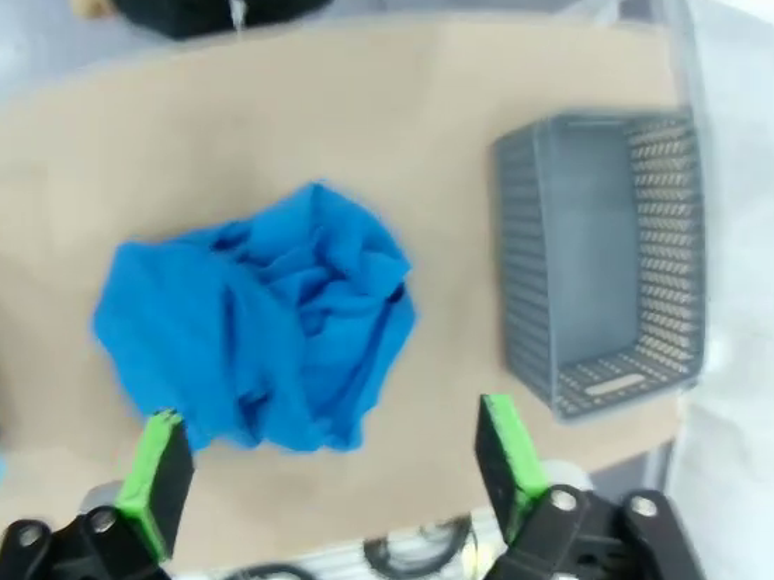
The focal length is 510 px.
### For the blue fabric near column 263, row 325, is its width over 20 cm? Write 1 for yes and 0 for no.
1

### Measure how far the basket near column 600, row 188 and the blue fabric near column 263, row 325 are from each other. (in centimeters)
They're about 43.4 cm apart.

